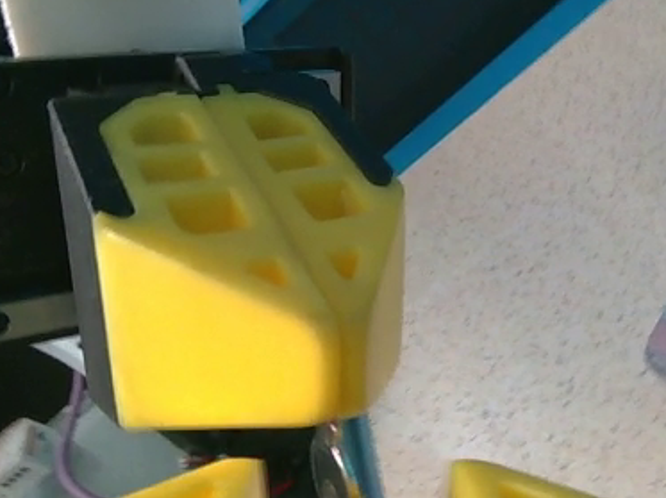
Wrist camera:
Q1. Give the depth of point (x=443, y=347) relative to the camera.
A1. approx. 0.506 m

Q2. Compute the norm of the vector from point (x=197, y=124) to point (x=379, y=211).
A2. approx. 0.035 m

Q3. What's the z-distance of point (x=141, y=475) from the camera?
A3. approx. 0.703 m

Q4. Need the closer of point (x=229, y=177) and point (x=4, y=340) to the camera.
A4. point (x=229, y=177)

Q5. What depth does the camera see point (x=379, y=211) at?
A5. approx. 0.108 m

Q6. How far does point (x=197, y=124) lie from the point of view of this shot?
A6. approx. 0.117 m

